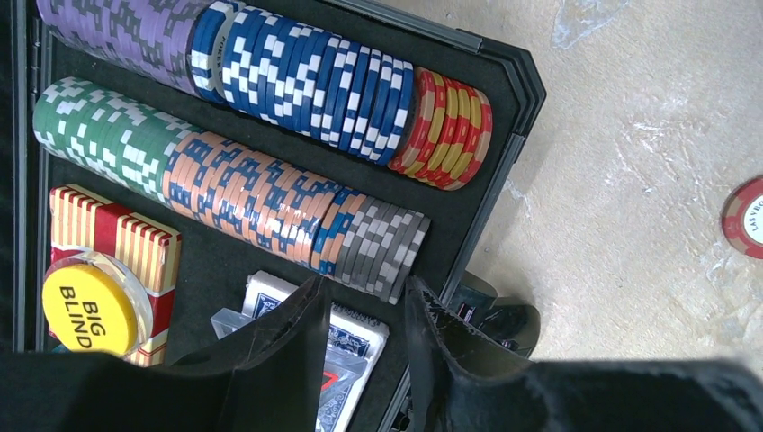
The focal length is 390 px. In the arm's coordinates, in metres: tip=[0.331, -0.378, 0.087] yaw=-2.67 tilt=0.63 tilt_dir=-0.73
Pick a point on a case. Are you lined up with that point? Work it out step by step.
Case: pixel (483, 62)
Spot straight below the gripper: (367, 284)
Error right in the image ≈ 0.038 m
Error up in the image ≈ 0.082 m
Image right, in the arm's axes = (cos(yaw), sin(yaw)) = (cos(-2.67), sin(-2.67)) = (-0.891, -0.454)
Image up, in the arm's axes = (-sin(yaw), cos(yaw)) = (0.454, -0.891)
Move = error right × image right + error up × image up = 0.038 × (-0.891, -0.454) + 0.082 × (0.454, -0.891) = (0.003, -0.090) m
Goal = tip + move = (0.331, -0.378) + (0.003, -0.090) = (0.334, -0.468) m
Distance to move = √(0.003² + (-0.090)²) = 0.090 m
Lined up (within 0.02 m)? 0.090 ≥ 0.02, so no
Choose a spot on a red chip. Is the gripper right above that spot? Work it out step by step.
Red chip: pixel (742, 211)
Spot straight below the gripper: (367, 284)
Error right in the image ≈ 0.154 m
Error up in the image ≈ 0.024 m
Image right, in the arm's axes = (cos(yaw), sin(yaw)) = (cos(-2.67), sin(-2.67)) = (-0.891, -0.454)
Image up, in the arm's axes = (-sin(yaw), cos(yaw)) = (0.454, -0.891)
Move = error right × image right + error up × image up = 0.154 × (-0.891, -0.454) + 0.024 × (0.454, -0.891) = (-0.126, -0.091) m
Goal = tip + move = (0.331, -0.378) + (-0.126, -0.091) = (0.205, -0.469) m
Distance to move = √((-0.126)² + (-0.091)²) = 0.155 m
Lined up (within 0.02 m)? 0.155 ≥ 0.02, so no
